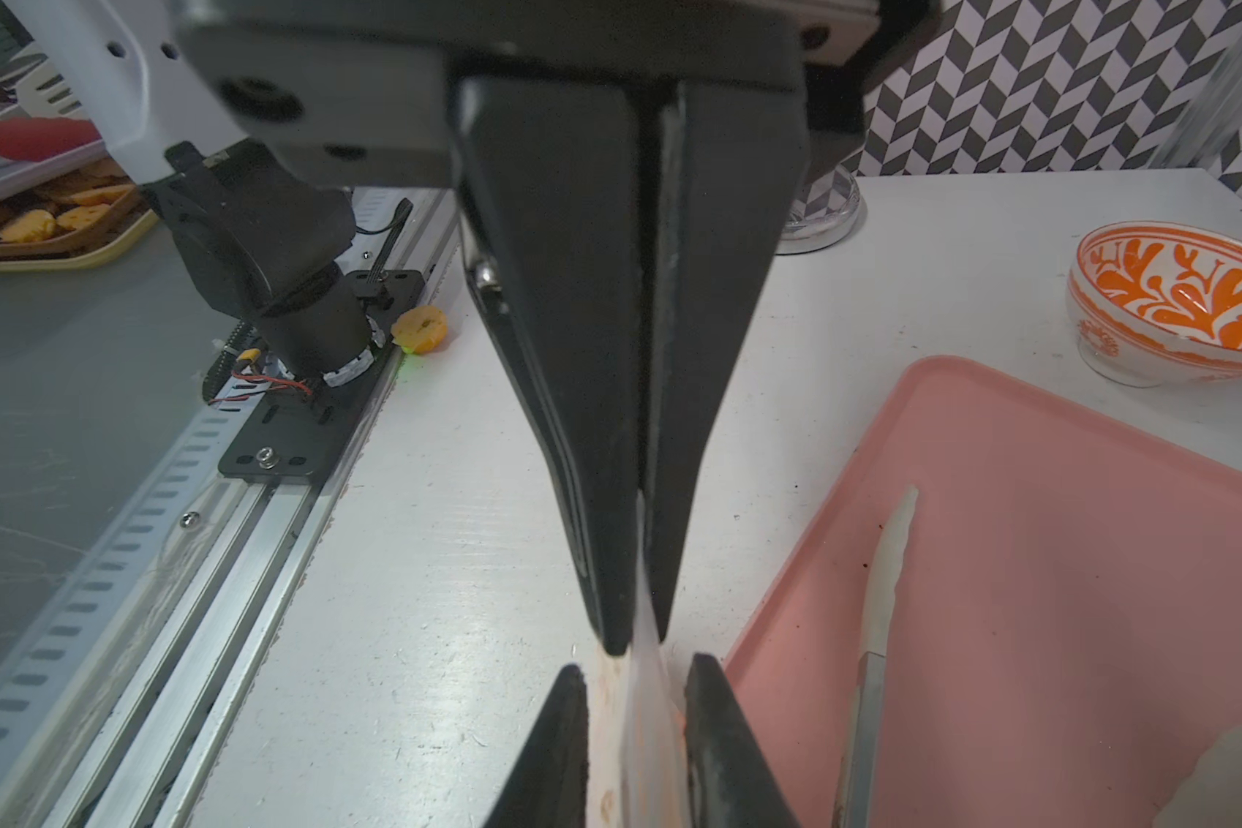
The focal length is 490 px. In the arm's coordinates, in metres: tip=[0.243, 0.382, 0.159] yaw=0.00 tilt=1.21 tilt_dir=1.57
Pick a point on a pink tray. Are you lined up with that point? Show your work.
Pink tray: pixel (1079, 652)
Spot straight below the gripper: (609, 688)
Gap right in the image ≈ 0.211 m
Gap up in the image ≈ 0.048 m
Image right, in the arm's axes = (cos(yaw), sin(yaw)) = (cos(0.00), sin(0.00)) = (1.000, 0.000)
Image up, in the arm's axes = (-sin(yaw), cos(yaw)) = (0.000, 1.000)
Move = gap right · image right + gap up · image up = 0.211 · (1.000, 0.000) + 0.048 · (0.000, 1.000) = (0.211, 0.048) m
Target = tip + move = (0.243, 0.382) + (0.211, 0.048) = (0.454, 0.430) m
Length of the move = √(0.211² + 0.048²) = 0.216 m
Lined up (within 0.02 m)? 0.216 ≥ 0.02, so no
